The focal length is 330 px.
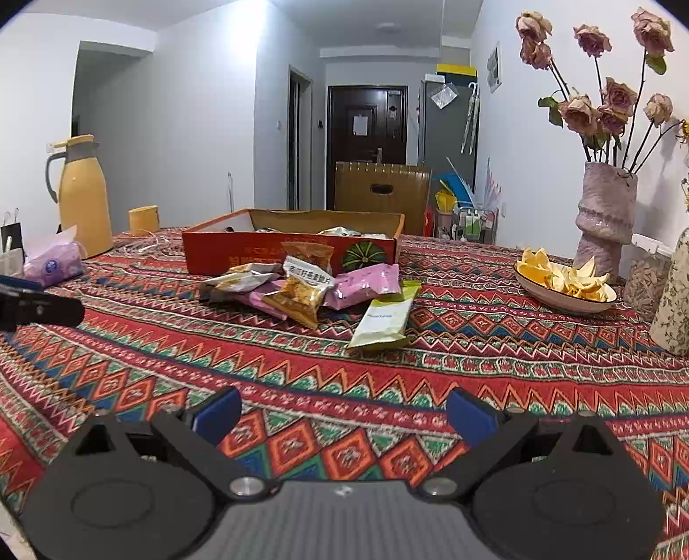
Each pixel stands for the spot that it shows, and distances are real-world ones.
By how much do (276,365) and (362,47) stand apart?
4.984 meters

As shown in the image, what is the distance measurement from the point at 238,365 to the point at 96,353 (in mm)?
172

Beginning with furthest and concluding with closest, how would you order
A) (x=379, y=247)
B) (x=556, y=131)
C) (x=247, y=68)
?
1. (x=247, y=68)
2. (x=556, y=131)
3. (x=379, y=247)

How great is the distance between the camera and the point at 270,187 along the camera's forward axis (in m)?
3.217

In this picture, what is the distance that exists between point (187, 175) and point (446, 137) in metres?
2.553

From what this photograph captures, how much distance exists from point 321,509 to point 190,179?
3475 millimetres

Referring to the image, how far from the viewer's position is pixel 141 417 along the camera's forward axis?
19.6cm

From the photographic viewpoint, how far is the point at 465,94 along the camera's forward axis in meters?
2.592

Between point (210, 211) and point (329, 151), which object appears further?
point (329, 151)

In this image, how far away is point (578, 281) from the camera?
395 millimetres

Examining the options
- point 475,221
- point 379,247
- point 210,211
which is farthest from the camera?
point 210,211

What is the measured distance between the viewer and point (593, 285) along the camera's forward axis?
33.9cm

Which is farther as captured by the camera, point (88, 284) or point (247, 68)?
point (247, 68)

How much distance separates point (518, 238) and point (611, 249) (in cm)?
106.1

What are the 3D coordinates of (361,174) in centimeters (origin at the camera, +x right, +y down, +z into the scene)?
(7.2, -44.2, 132.1)

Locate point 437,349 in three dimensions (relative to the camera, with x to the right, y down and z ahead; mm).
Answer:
(89, 65, 297)

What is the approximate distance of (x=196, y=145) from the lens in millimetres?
2826

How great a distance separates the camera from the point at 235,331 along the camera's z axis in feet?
1.066

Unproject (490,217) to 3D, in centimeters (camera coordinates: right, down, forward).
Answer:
(93.3, -41.7, 195.1)

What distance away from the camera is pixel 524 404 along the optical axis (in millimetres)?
219

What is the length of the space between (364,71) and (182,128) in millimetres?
2843

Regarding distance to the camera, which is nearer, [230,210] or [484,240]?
[484,240]

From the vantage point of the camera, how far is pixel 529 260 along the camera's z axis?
471 millimetres
